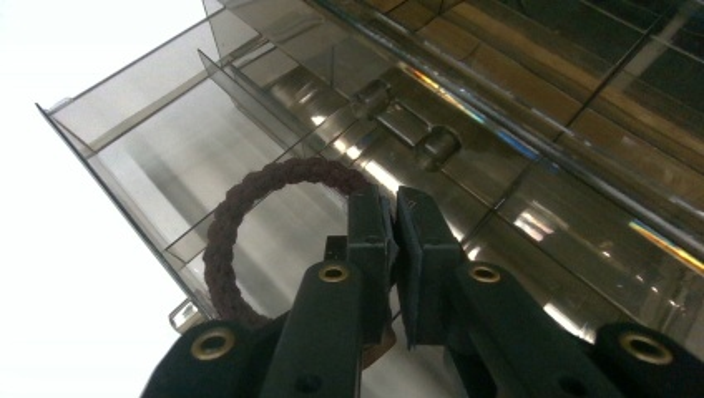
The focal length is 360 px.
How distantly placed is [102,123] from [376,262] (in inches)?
5.63

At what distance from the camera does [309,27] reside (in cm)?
11.9

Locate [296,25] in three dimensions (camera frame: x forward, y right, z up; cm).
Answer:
(12.4, -1.9, 6.0)

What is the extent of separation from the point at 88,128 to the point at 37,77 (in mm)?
119

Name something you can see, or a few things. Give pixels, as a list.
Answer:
- dark braided ring (228, 224)

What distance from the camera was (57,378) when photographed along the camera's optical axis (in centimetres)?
14.4

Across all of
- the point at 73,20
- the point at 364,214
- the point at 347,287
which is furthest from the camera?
the point at 73,20

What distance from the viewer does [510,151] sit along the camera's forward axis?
0.303 feet

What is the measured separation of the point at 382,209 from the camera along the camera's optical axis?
95 millimetres

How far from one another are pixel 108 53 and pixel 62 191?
104 millimetres

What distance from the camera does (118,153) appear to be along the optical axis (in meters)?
0.197

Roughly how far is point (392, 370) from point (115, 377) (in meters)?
0.113

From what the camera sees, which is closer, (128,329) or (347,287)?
(347,287)

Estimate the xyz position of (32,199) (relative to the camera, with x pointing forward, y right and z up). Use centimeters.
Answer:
(18.0, -16.1, -0.1)

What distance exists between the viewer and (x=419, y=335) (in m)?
0.079

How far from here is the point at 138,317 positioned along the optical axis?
15.6cm

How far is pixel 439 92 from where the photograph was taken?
3.83 inches

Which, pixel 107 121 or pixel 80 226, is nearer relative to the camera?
pixel 107 121
